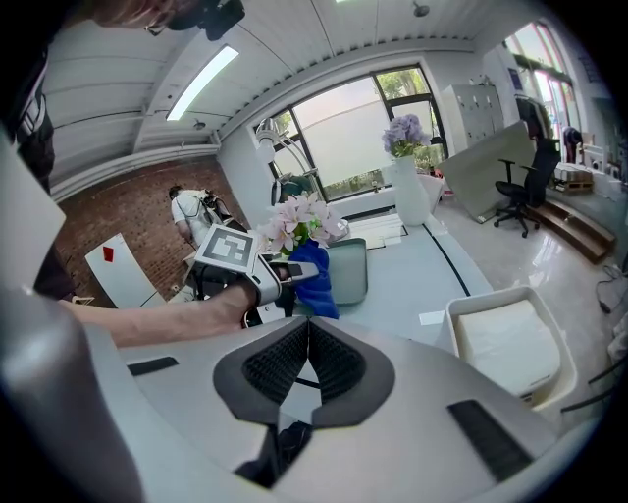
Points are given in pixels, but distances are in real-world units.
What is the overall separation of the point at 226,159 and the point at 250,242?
156.88 inches

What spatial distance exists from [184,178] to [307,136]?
262.3 centimetres

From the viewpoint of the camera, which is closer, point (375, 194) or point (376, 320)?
point (376, 320)

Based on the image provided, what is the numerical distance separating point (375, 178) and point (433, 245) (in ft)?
9.359

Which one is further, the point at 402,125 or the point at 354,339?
the point at 402,125

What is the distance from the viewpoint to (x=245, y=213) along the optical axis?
3.586 m

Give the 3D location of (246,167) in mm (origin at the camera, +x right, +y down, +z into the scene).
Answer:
(-1469, -1778, 2953)

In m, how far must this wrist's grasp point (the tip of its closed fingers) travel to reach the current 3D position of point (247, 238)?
0.133

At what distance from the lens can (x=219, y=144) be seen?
263.3cm

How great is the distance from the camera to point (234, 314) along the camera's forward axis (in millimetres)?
141

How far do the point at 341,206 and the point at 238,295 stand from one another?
2923mm

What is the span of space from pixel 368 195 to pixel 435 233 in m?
2.559

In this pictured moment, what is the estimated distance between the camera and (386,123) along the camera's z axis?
6.755 feet

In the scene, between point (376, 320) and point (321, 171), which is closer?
point (376, 320)

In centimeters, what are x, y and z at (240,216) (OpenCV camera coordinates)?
(-180.6, -75.9, 351.4)

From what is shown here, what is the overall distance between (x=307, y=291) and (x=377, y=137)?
3.132 m

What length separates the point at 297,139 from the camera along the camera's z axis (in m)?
2.636

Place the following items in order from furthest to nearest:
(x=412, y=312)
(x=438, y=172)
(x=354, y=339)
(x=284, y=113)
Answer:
(x=284, y=113) > (x=438, y=172) > (x=412, y=312) > (x=354, y=339)

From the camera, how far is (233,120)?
236.0 cm

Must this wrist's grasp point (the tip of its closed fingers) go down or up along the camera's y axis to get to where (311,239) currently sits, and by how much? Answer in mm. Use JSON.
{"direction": "up", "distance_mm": 67}

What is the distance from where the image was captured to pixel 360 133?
2296 millimetres

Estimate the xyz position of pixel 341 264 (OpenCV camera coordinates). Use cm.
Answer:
(7.6, 4.7, 37.4)

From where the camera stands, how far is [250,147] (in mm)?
2704

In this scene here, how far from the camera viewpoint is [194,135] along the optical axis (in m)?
2.164

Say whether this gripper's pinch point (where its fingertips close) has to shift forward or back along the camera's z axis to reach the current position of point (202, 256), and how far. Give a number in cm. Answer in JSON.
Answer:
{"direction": "forward", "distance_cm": 3.4}

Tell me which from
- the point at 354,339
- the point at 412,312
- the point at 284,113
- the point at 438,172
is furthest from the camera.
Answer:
the point at 284,113

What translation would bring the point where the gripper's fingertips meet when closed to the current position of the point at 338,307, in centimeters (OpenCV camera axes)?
(5.6, 6.3, 15.9)
